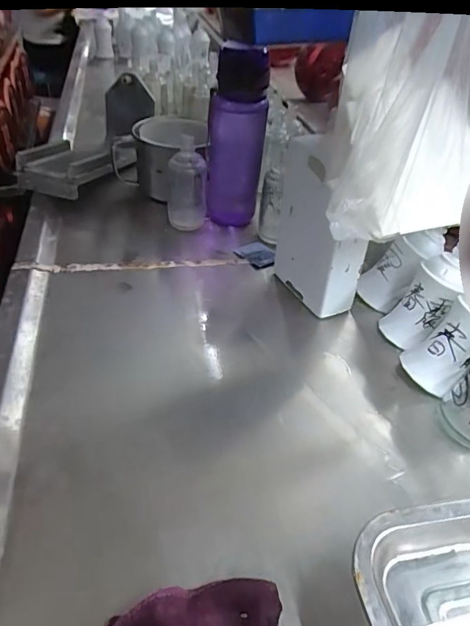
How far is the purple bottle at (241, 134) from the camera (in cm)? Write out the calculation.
Opposite edges: (244, 45), (226, 225)
Actual size ~ 25.0 cm
Apparent size = sqrt((244 - 226)**2 + (225 - 45)**2) = 181 px
Focal length ~ 480 px
Distance from the camera = focal length * actual size / apparent size = 480 * 25.0 / 181 = 66.3 cm
